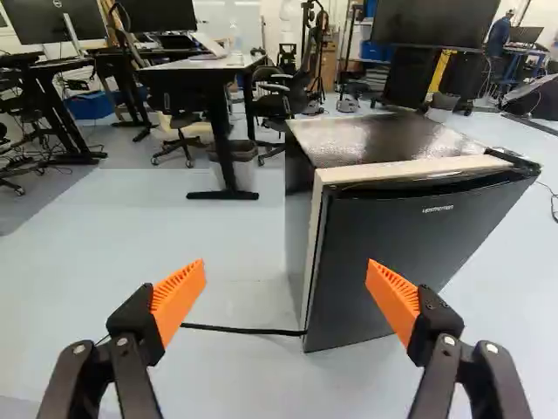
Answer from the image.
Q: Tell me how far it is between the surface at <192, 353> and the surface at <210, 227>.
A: About 0.743 m.
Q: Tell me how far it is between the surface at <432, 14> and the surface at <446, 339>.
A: About 4.245 m.
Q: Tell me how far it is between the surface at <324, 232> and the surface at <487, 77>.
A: About 5.047 m.
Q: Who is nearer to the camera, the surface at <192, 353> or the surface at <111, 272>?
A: The surface at <192, 353>.
